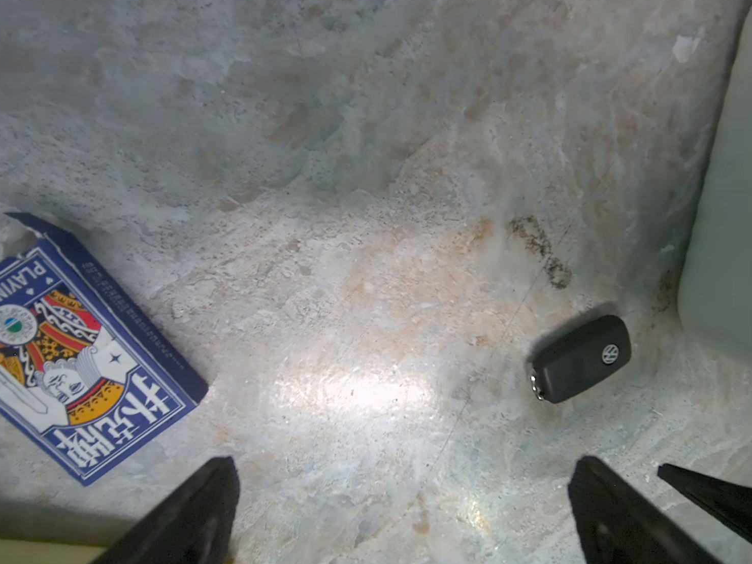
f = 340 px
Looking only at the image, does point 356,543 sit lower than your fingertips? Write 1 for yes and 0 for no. 1.
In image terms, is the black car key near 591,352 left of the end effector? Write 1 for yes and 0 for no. 0
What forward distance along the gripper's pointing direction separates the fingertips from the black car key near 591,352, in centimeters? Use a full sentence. Measured along the approach axis, the fingertips are short of the black car key near 591,352 by 10.3 cm.
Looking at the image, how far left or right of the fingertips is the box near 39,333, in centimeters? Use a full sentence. Seen from the wrist camera, the box near 39,333 is offset from the fingertips by 14.5 cm to the left.
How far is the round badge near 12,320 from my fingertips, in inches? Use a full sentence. The distance separating the round badge near 12,320 from the fingertips is 6.3 in.
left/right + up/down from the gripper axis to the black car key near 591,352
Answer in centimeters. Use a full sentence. The sideways and vertical offset from the gripper's axis to the black car key near 591,352 is 11.5 cm to the right and 4.3 cm down.
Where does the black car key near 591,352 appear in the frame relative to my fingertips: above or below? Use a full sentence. The black car key near 591,352 appears above the fingertips in the frame.
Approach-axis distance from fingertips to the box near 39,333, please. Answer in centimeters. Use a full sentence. Along the tool axis, the box near 39,333 sits beyond the tool tip by 5.0 cm.
